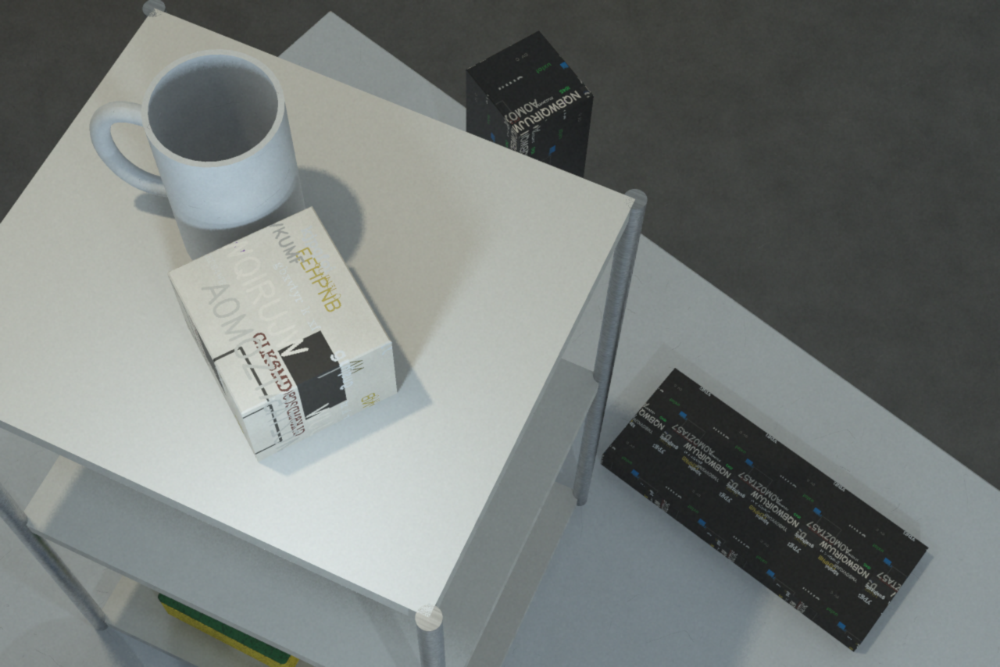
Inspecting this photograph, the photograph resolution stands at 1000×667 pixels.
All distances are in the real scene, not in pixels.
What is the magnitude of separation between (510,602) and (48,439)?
0.507 meters

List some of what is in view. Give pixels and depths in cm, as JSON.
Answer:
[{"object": "box", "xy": [764, 508], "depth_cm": 118.1}]

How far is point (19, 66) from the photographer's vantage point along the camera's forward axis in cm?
214.5

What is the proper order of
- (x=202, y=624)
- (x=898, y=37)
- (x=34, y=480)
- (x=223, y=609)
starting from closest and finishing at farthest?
(x=223, y=609) < (x=202, y=624) < (x=34, y=480) < (x=898, y=37)

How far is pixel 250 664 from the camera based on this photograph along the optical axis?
44.43 inches

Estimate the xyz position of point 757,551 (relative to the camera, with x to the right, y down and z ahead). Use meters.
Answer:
(0.200, 0.170, 1.165)

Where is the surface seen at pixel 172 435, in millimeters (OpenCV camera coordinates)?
(-160, 50, 730)

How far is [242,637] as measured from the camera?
1097 mm

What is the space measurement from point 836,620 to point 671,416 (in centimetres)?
20.5

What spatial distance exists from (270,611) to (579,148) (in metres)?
0.470

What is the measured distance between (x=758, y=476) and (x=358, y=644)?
1.355 ft

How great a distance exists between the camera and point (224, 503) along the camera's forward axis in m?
0.715

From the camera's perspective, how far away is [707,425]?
3.976 ft

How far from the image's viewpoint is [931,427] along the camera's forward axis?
1.920 metres

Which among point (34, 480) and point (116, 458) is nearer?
point (116, 458)

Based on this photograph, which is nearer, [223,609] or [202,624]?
[223,609]

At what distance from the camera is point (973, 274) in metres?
2.021

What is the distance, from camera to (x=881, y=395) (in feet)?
6.361
